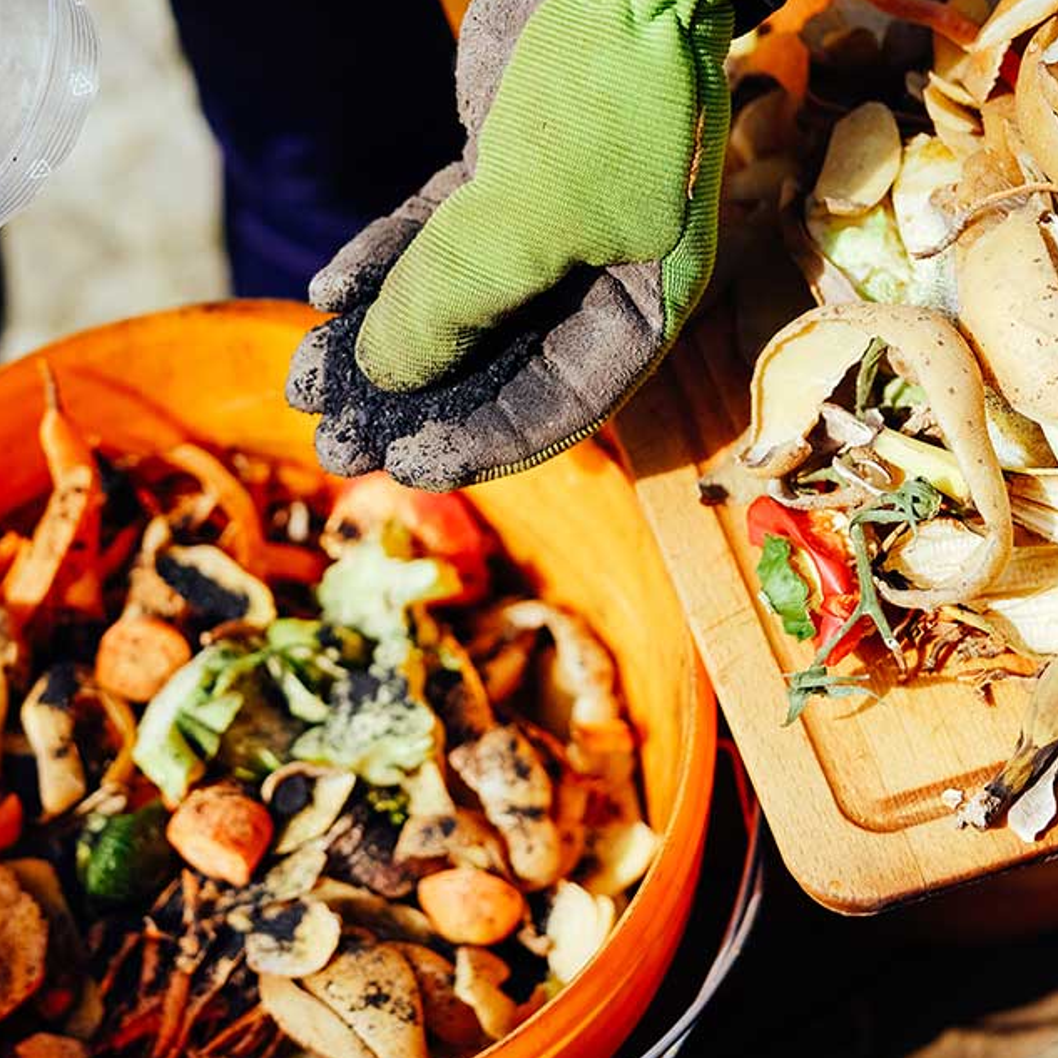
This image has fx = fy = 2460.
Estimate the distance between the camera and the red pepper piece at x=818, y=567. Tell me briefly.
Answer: Around 681mm.
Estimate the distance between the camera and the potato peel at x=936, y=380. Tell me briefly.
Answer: Around 640mm.
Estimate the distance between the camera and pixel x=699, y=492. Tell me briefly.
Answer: Around 729mm.
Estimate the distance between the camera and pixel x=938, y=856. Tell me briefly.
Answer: Around 675mm.
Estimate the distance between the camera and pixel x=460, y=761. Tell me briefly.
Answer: Around 744mm.
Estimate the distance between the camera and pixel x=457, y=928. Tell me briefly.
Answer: Around 716mm.
